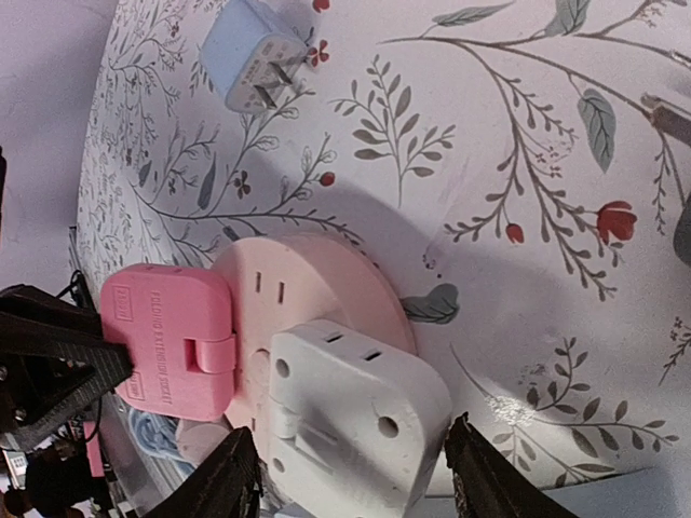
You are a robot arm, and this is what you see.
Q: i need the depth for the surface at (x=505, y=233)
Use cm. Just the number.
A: 10.2
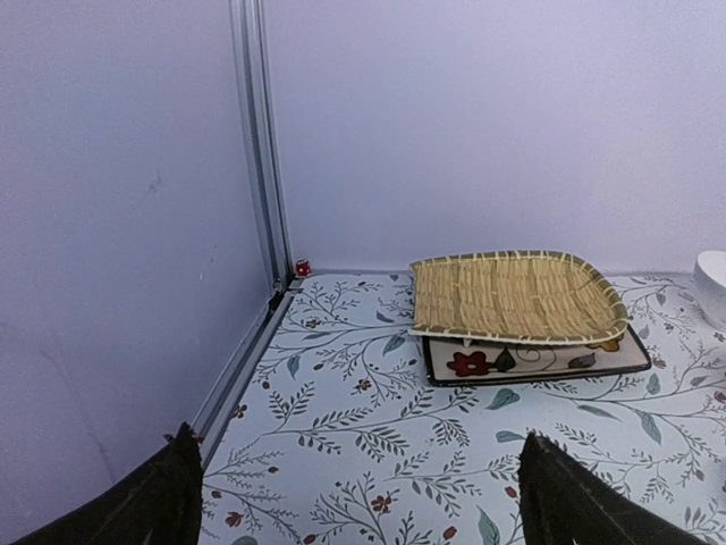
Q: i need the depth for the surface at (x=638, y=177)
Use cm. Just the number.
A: 40.8
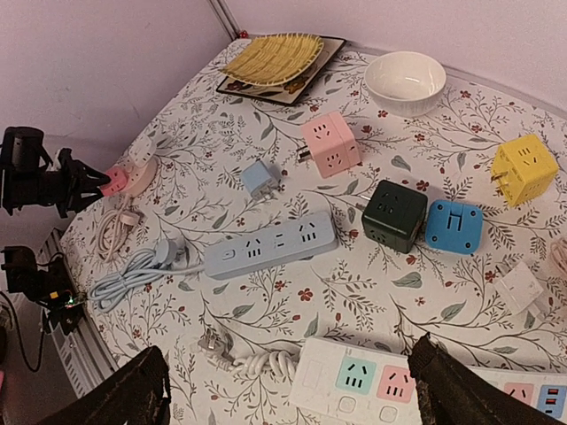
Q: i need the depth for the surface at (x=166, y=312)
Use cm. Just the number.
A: 40.1
